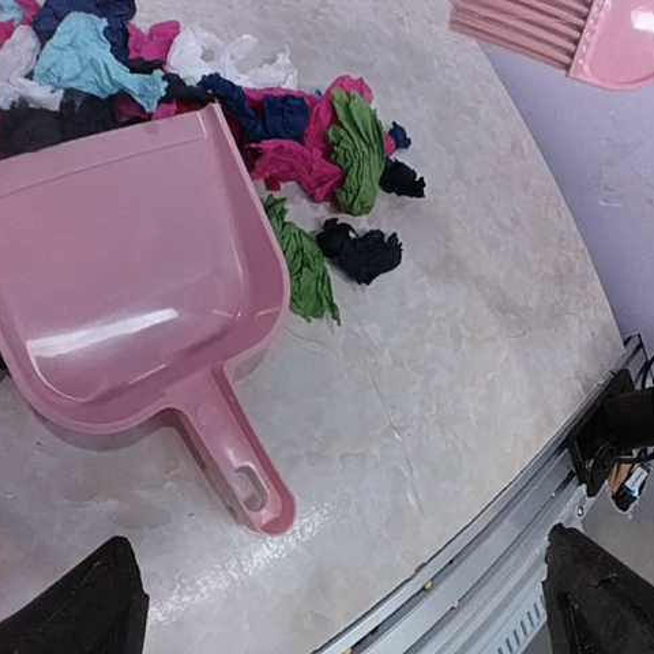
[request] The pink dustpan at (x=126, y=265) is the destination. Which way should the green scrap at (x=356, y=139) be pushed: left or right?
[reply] left
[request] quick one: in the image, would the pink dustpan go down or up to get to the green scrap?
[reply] up
